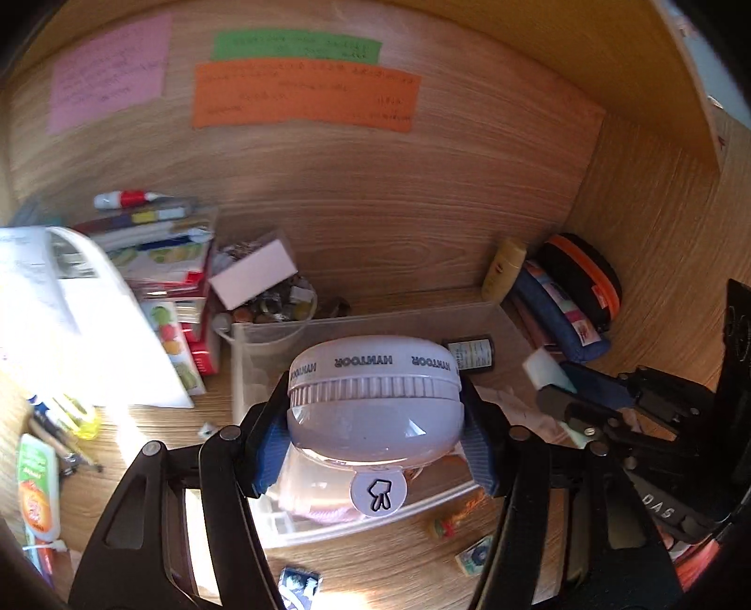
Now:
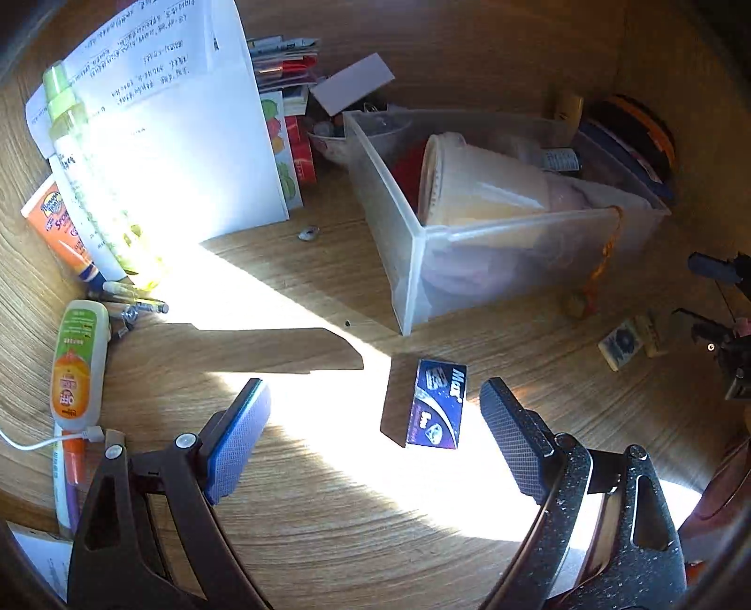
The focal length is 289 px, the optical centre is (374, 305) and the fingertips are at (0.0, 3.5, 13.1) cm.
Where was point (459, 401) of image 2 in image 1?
[310, 599]
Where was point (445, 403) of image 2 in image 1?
[301, 597]
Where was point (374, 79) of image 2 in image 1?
[273, 274]
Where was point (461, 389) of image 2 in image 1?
[313, 591]
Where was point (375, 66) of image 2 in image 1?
[275, 261]
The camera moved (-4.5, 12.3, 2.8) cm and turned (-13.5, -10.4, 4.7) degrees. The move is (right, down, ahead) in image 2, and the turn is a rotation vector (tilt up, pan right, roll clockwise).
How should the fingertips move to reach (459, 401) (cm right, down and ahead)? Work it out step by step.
Same point in image 1: (310, 599)
Lens distortion: too large to triangulate
Depth ≈ 13.9 cm
Right of the camera ≈ 4.4 cm
Down from the camera ≈ 5.0 cm
From the fingertips = (right, down, depth) − fingertips = (4.4, 5.0, 13.9) − (0.0, 3.5, 13.1) = (4.4, 1.5, 0.8) cm
Would closing now pinch that exact spot? maybe
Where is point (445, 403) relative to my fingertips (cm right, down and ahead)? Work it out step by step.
Same point in image 1: (301, 597)
Lens distortion: too large to triangulate
Depth ≈ 13.9 cm
Right of the camera ≈ 3.6 cm
Down from the camera ≈ 5.0 cm
From the fingertips = (right, down, depth) − fingertips = (3.6, 5.0, 13.9) − (0.0, 3.5, 13.1) = (3.6, 1.5, 0.8) cm
Would closing now pinch that exact spot? maybe
